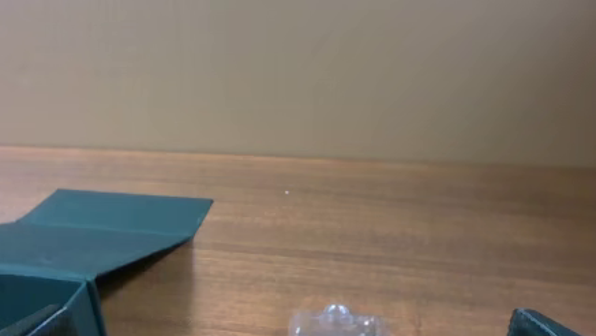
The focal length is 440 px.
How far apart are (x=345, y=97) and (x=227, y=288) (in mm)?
323

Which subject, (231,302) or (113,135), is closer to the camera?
(231,302)

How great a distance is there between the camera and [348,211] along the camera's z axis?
51.1cm

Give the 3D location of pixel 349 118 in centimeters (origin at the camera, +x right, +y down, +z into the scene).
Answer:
(7.2, -6.9, 62.0)

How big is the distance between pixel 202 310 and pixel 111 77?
1.319 feet

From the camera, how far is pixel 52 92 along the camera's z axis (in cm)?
63.9

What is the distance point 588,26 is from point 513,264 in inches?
12.86

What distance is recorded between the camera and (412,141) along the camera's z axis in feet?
2.058

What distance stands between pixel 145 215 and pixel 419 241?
30.2 centimetres

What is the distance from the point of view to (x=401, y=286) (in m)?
0.396

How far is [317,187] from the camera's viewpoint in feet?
1.846

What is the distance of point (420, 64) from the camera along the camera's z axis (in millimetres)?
579

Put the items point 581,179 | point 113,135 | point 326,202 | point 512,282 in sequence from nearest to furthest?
point 512,282 < point 326,202 < point 581,179 < point 113,135

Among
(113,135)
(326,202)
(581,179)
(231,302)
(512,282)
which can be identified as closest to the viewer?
(231,302)

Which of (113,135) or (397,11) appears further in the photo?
(113,135)

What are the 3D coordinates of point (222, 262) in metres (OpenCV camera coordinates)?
(-0.072, 0.091, 0.424)

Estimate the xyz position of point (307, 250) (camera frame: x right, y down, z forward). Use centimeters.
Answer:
(0.9, 8.2, 44.1)

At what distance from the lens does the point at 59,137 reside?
2.202 feet

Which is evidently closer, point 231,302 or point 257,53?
point 231,302

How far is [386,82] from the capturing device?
594 millimetres

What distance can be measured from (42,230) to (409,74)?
0.472 metres

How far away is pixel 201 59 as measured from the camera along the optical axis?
601mm

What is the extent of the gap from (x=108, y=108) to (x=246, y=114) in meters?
0.205
